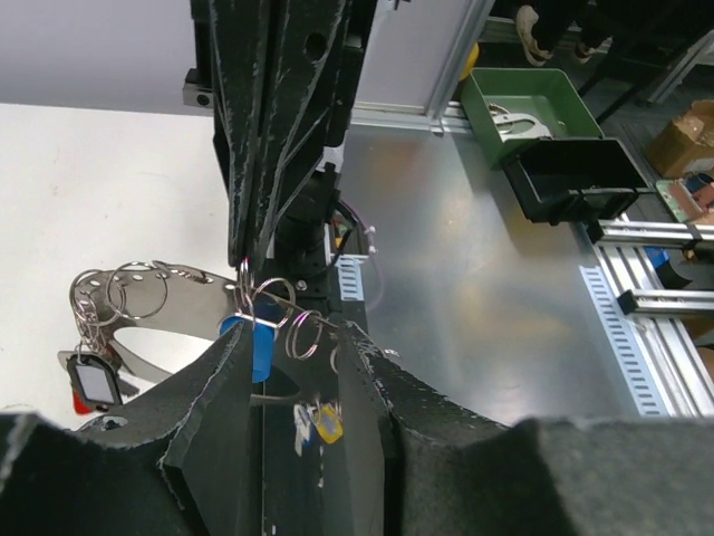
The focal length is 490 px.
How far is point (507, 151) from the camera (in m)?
0.765
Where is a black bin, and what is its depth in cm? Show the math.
Pixel: (567, 164)
Edges: (511, 184), (640, 175)
Span in the image = sqrt((640 - 511)**2 + (184 - 175)**2) = 129 px
Actual span ~ 18.7 cm
Distance = focal length * actual span / span in the image = 490 * 18.7 / 129 = 71.0 cm
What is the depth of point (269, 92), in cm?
17.4
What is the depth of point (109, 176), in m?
0.696
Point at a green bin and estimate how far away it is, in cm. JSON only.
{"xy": [534, 92], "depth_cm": 90.9}
